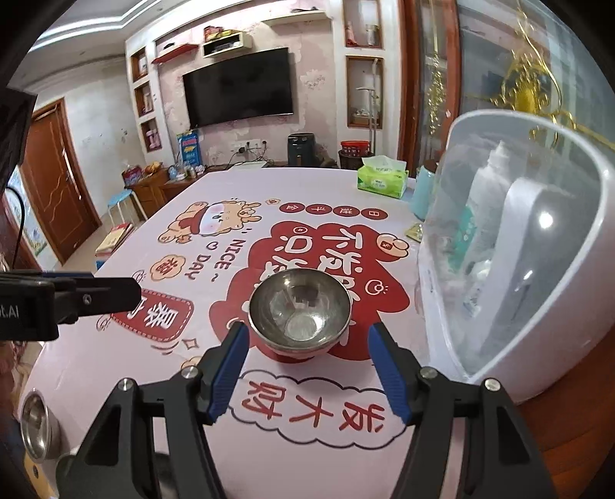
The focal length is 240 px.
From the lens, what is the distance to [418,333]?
11.73 inches

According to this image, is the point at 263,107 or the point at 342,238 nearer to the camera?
the point at 342,238

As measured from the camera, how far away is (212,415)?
0.062 m

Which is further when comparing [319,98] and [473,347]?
[319,98]

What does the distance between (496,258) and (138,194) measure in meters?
2.777

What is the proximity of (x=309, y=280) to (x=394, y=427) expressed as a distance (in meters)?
0.215

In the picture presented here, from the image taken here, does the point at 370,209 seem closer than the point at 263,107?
Yes

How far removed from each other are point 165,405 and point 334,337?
7.82 inches

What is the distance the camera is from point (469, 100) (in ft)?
1.230

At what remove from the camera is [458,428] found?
0.186 metres

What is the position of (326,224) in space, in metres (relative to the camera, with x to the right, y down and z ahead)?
(0.040, -0.088, 0.515)

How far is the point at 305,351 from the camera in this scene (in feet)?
0.761

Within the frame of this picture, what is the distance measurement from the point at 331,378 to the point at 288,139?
1.845 metres

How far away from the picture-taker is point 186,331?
32.0 centimetres

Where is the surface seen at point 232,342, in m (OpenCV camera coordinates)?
(-0.034, 0.035, 0.098)

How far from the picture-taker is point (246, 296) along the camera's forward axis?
372 millimetres

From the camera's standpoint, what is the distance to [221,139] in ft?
6.535
